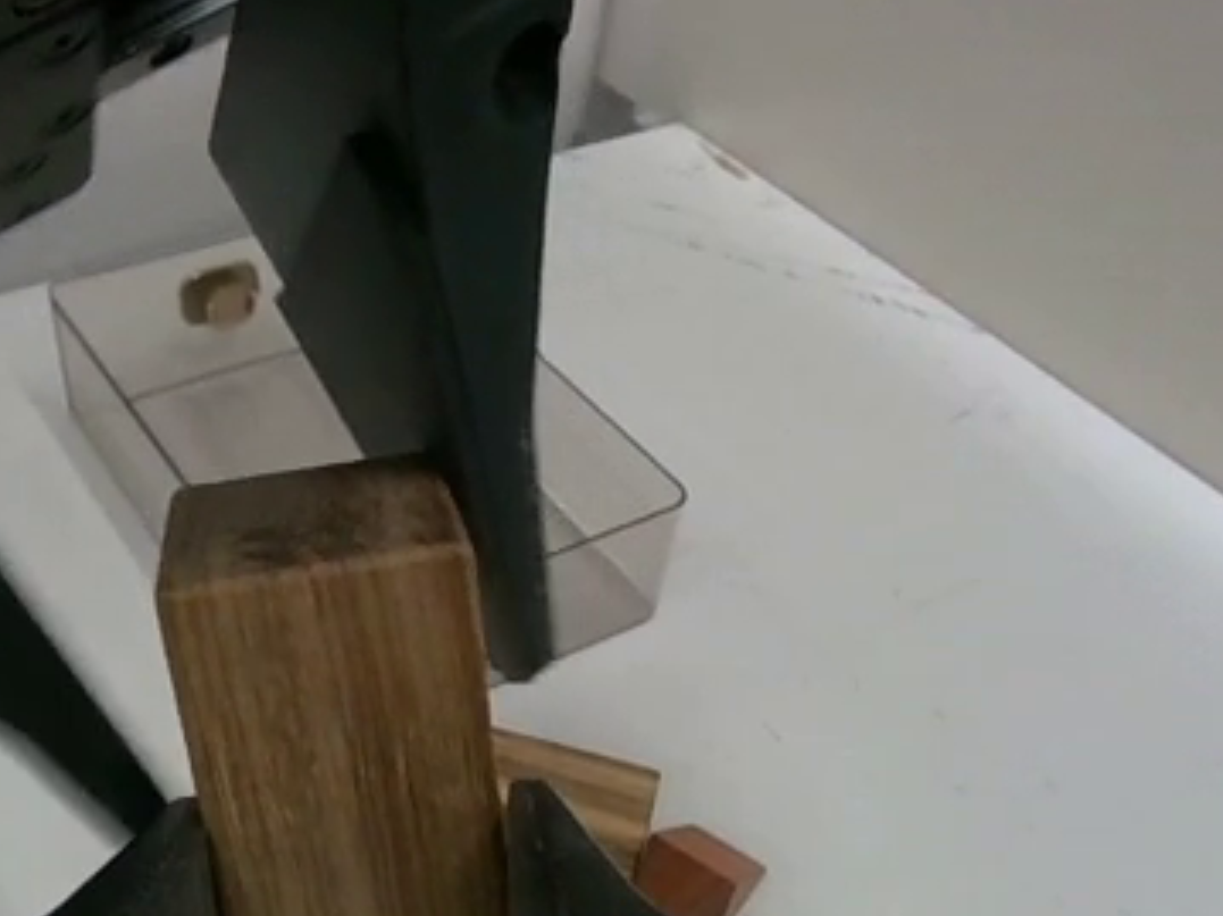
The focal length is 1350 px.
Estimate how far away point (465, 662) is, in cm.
13.4
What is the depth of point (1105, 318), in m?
0.614
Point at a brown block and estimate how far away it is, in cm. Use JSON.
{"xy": [321, 631], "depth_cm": 13.1}
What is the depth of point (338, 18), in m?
0.112
